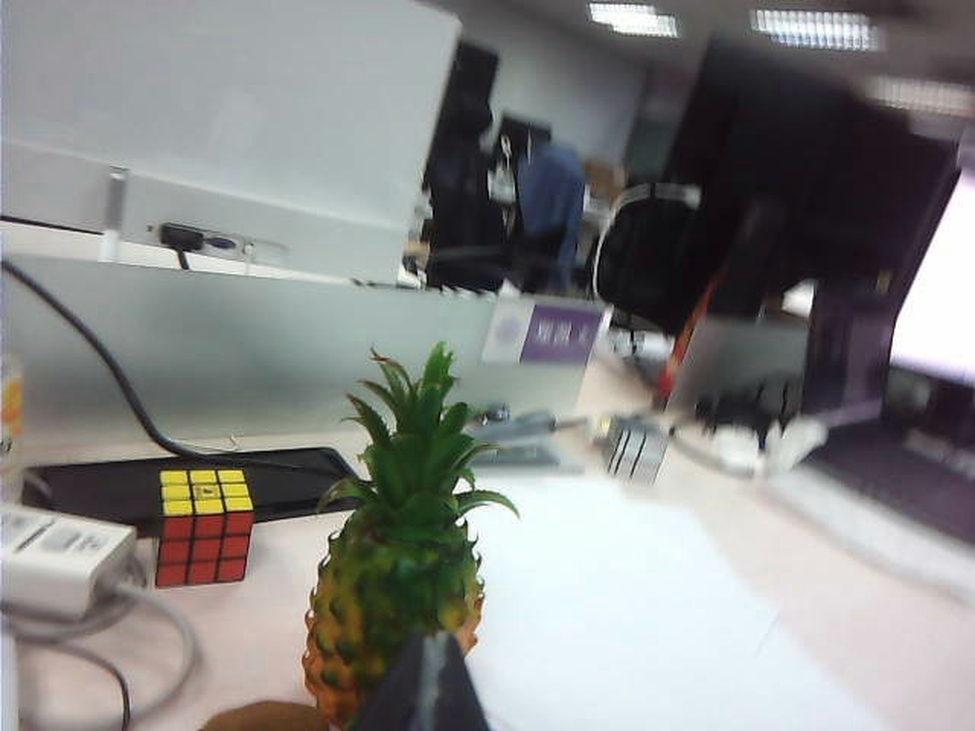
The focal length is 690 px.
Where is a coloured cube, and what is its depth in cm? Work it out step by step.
Pixel: (207, 509)
Edge pixels: (204, 469), (204, 582)
Apparent size = 582 - 469 = 113 px
True size ≈ 7.9 cm
Depth = focal length * true size / apparent size = 690 * 7.9 / 113 = 48.2 cm
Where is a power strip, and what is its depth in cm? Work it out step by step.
Pixel: (58, 556)
Edge pixels: (50, 614), (69, 517)
Apparent size = sqrt((69 - 50)^2 + (614 - 517)^2) = 99 px
True size ≈ 6.2 cm
Depth = focal length * true size / apparent size = 690 * 6.2 / 99 = 43.2 cm
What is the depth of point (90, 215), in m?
0.714
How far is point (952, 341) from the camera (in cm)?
123.5
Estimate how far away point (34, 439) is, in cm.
58.8
